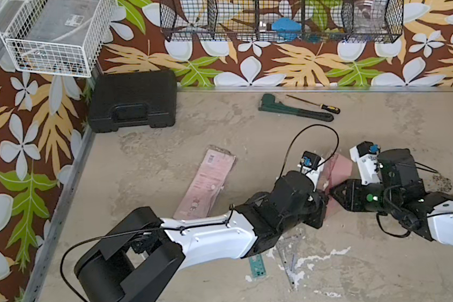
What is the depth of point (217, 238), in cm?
56.1
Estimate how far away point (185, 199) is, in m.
0.984
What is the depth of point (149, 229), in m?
0.516
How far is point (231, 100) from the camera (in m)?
1.215
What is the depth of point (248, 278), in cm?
87.0
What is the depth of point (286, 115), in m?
1.180
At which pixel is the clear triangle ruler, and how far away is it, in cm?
(288, 249), 91.0 cm
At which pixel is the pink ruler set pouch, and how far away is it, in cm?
(201, 195), 98.5 cm
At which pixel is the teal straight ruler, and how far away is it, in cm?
(258, 264), 88.9 cm
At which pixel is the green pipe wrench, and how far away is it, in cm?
(269, 102), 117.9 cm
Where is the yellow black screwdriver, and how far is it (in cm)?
(335, 110), 116.1 cm
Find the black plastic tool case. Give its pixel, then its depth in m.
(142, 98), 1.188 m
